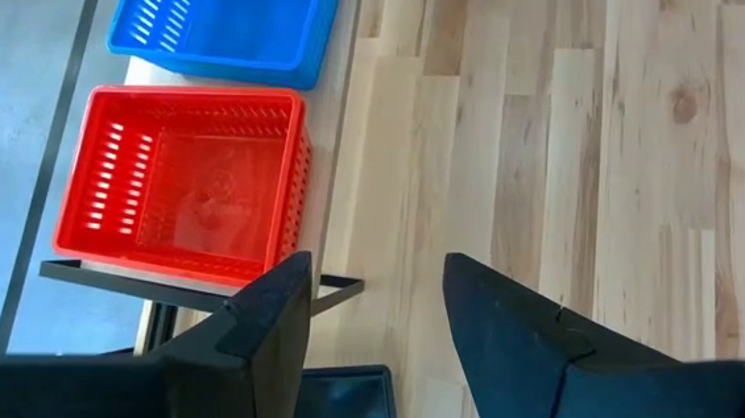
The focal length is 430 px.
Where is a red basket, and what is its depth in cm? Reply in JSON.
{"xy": [187, 190], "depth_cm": 32.0}
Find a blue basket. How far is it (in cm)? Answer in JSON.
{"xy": [226, 17], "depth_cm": 35.0}
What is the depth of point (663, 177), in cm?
37.6
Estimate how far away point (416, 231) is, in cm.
42.3
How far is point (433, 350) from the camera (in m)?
0.396
